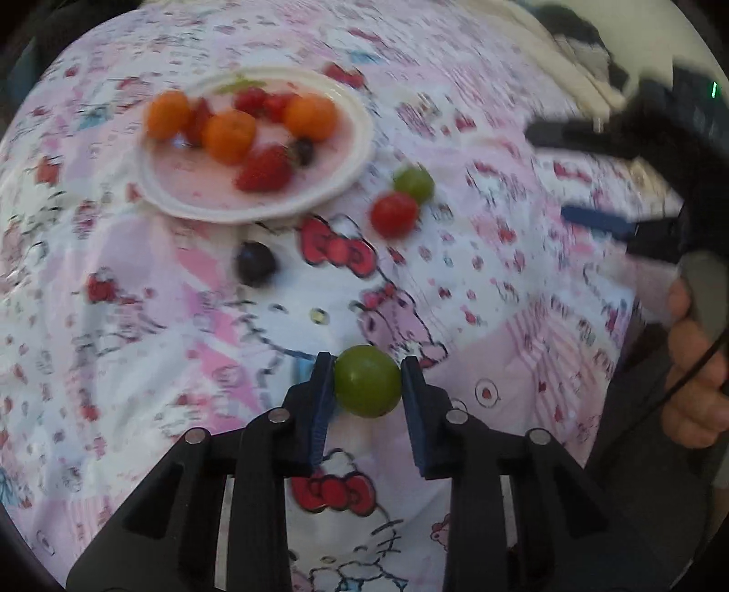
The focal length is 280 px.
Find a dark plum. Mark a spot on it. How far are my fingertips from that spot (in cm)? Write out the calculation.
Where the fingertips would meet: at (365, 365), depth ≈ 13.1 cm
Dark plum: at (255, 263), depth ≈ 15.1 cm
Forward = object depth − fingertip depth = 15.1 − 13.1 = 2.0 cm
Right of the fingertips ≈ -6.2 cm
Down from the fingertips ≈ -5.1 cm
Distance = √(forward² + right² + down²) = √(2.0² + (-6.2)² + (-5.1)²) = 8.3 cm
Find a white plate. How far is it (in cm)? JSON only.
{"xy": [182, 205], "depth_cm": 14.5}
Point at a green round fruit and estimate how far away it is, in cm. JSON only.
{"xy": [368, 387], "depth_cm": 11.0}
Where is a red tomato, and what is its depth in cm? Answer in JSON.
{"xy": [393, 214], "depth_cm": 17.6}
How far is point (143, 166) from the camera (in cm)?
14.3
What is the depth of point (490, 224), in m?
0.208
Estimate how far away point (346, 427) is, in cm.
13.5
